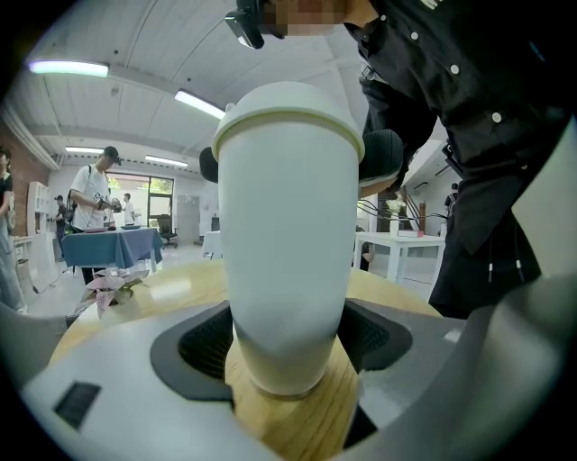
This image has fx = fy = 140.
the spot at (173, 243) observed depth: 398.9 cm
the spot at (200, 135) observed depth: 254.6 cm
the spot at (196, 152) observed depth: 323.2 cm
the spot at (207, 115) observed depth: 196.2 cm
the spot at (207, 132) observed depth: 250.9 cm
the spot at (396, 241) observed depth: 82.6 cm
